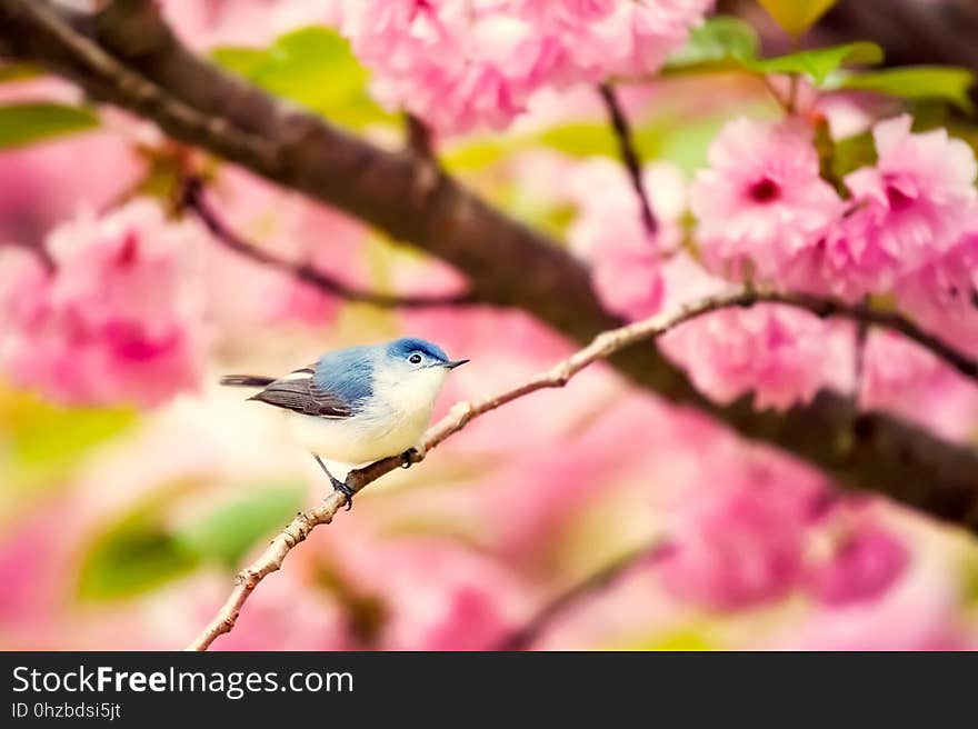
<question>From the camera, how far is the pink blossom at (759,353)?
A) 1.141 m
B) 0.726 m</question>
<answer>B</answer>
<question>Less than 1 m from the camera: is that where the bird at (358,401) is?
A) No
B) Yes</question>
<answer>B</answer>
